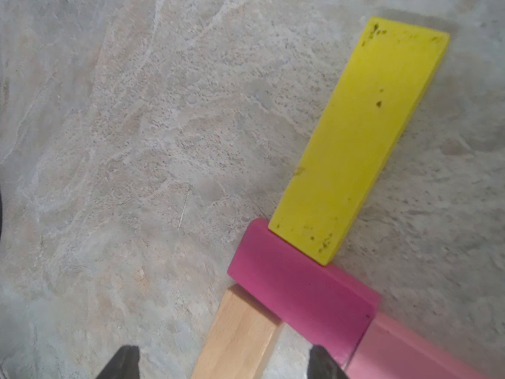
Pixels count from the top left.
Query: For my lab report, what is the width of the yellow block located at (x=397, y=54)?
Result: Probably around 1.2 in.
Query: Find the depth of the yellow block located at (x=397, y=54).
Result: The depth is 4.5 in.
